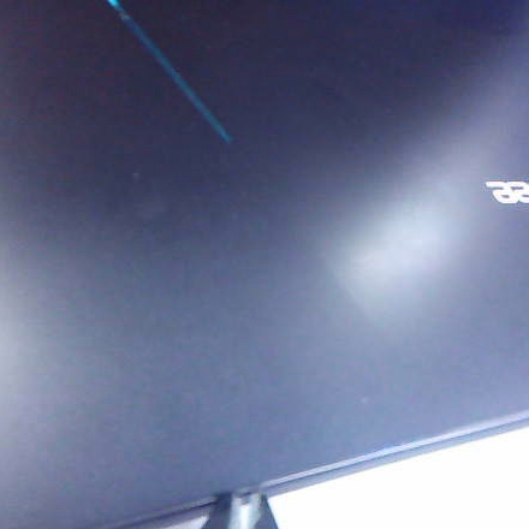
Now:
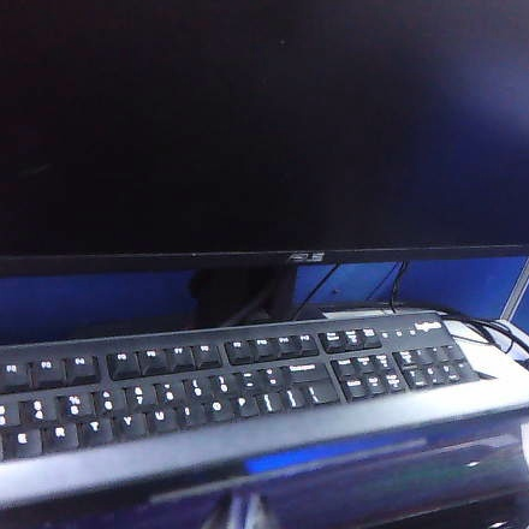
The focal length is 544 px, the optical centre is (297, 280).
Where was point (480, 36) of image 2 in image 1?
out of view
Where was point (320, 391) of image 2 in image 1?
out of view
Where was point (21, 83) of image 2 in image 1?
out of view
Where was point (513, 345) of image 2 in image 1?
out of view
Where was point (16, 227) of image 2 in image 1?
out of view
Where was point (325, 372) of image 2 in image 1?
out of view
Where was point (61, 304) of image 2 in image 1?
out of view
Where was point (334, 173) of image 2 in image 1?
out of view
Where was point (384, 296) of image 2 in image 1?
out of view
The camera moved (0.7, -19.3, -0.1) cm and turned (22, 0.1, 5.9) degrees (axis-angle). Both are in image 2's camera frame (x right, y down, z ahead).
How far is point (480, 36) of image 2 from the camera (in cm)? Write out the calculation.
Same point in image 1: out of view, so can't triangulate
Estimated depth ≈ 34.0 cm
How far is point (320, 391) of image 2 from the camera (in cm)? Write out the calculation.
Same point in image 1: out of view, so can't triangulate
Estimated depth ≈ 40.8 cm
